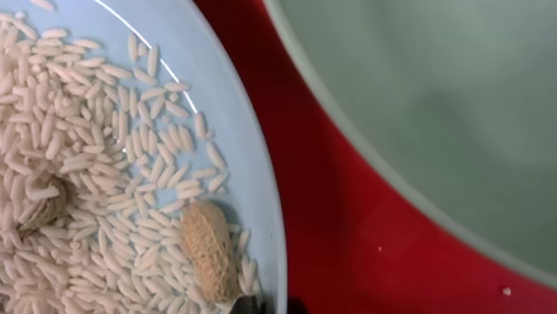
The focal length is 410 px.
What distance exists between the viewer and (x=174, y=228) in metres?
0.112

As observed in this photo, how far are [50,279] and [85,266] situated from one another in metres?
0.011

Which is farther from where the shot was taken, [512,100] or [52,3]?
[52,3]

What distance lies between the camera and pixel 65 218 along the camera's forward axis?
11.7cm

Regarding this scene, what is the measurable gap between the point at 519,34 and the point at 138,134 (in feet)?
0.315

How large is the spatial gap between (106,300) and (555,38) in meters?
0.130

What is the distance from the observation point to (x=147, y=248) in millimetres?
113

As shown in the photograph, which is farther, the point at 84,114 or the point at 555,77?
the point at 84,114

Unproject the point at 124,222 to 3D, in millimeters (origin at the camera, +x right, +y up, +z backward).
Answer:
(-43, -18, -115)

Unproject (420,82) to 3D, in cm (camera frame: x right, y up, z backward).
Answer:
(3.2, 1.7, -9.4)

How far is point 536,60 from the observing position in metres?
0.091

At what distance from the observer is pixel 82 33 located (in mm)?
115

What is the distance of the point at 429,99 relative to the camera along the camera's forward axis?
9.4 centimetres

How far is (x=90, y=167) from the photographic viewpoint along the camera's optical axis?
0.114 m

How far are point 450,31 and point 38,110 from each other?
10.9cm

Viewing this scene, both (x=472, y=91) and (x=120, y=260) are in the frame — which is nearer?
(x=472, y=91)

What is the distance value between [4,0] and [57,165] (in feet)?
0.164

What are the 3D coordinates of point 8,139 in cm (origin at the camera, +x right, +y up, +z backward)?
(-7.7, 0.5, -11.5)

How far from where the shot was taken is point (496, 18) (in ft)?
0.299

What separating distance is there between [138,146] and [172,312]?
0.153 feet

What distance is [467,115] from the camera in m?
0.094
